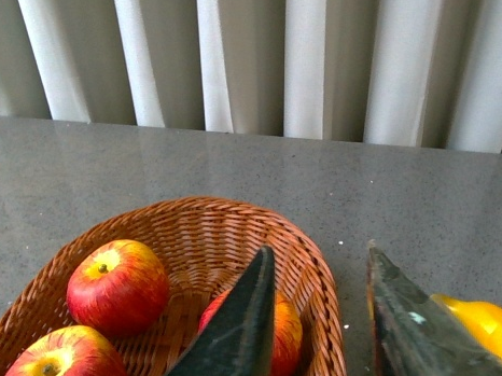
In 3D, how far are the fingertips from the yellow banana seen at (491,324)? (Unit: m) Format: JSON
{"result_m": 0.314}
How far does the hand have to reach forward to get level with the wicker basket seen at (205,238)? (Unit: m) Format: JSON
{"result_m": 0.253}
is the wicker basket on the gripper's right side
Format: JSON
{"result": false}
